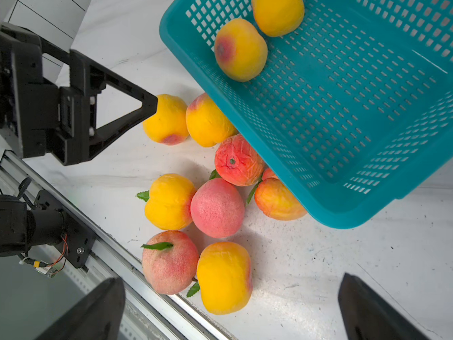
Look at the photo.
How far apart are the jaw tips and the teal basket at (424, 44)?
Around 0.352 m to the teal basket.
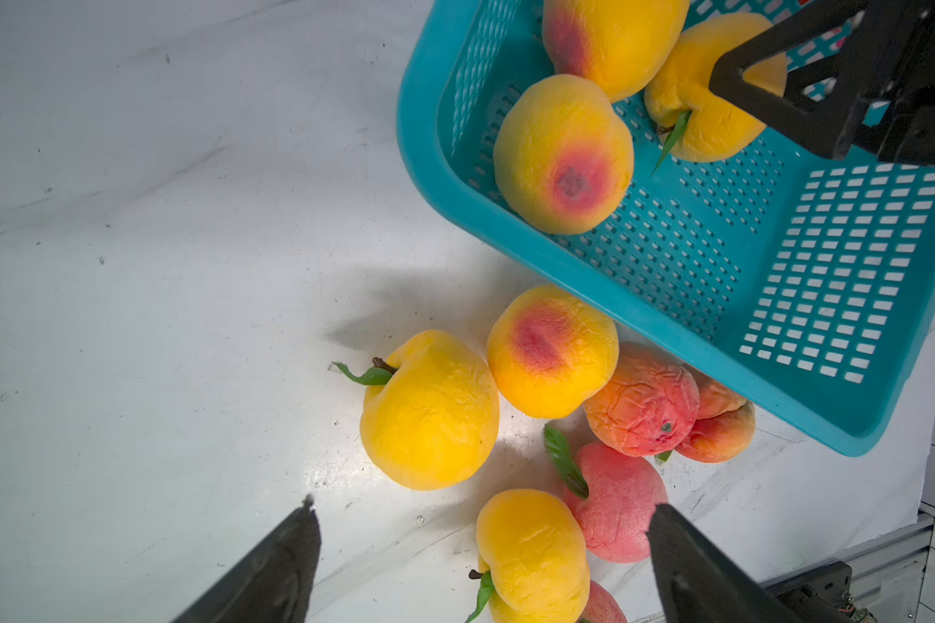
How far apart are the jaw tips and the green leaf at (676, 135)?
Around 0.255 m to the green leaf at (676, 135).
